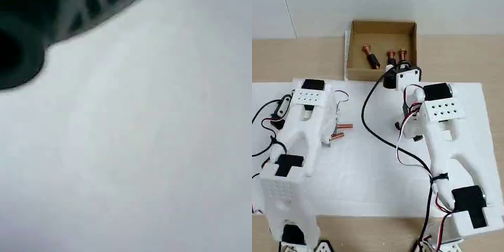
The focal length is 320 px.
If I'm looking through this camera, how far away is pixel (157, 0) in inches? Roughly 6.8 inches.
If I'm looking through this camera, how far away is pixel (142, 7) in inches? Roughly 6.9 inches.
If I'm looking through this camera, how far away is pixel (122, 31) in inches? Roughly 7.1 inches.
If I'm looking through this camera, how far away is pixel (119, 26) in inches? Roughly 7.0 inches.
